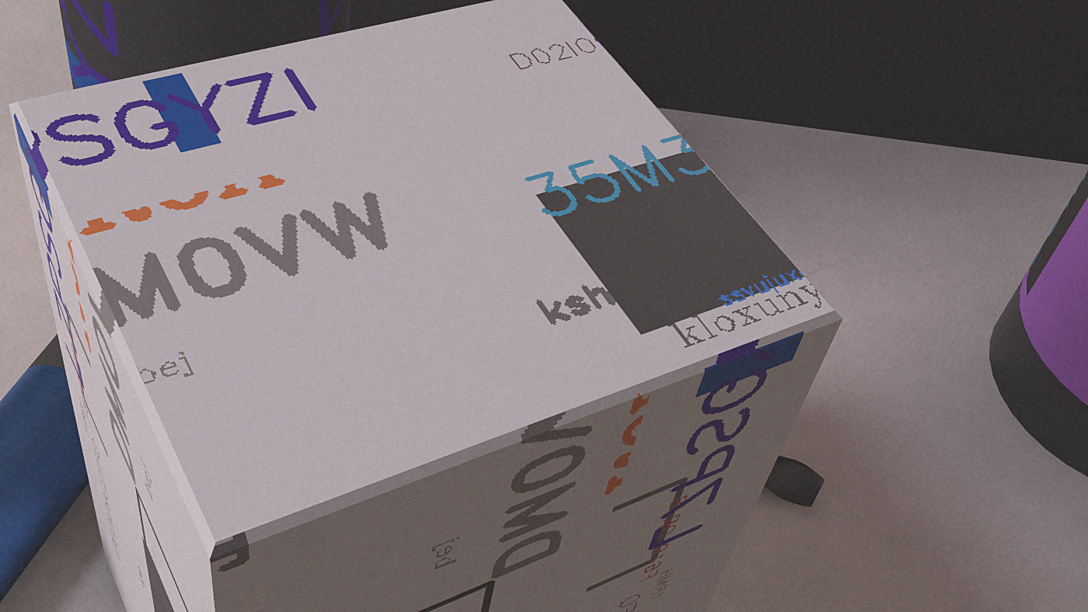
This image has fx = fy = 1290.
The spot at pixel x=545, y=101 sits 145 millimetres from the camera.
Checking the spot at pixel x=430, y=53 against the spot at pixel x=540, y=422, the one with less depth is the spot at pixel x=540, y=422.
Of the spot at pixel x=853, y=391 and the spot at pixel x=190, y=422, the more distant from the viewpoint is the spot at pixel x=853, y=391.
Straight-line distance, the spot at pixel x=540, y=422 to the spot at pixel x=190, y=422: 30 millimetres.
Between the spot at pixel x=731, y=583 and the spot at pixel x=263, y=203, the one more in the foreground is the spot at pixel x=263, y=203.
